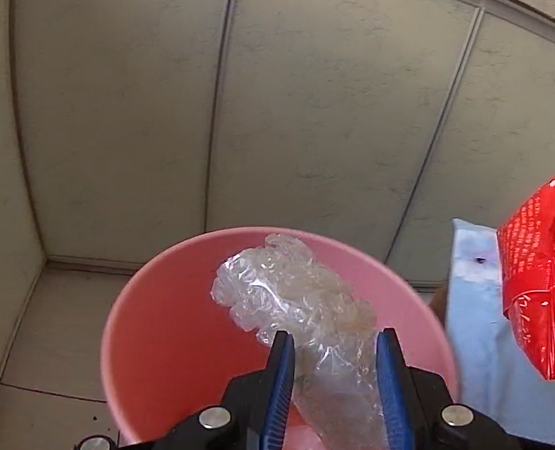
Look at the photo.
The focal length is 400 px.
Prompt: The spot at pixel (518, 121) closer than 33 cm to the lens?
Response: no

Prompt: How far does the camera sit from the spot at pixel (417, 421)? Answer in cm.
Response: I'd estimate 7.3 cm.

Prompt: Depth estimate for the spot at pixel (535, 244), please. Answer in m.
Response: It's roughly 0.138 m from the lens.

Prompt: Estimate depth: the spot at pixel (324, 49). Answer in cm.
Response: Looks like 59.1 cm.

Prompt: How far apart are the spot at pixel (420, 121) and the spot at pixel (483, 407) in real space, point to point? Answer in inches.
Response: About 22.2 in.

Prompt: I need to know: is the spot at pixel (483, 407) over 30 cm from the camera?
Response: no

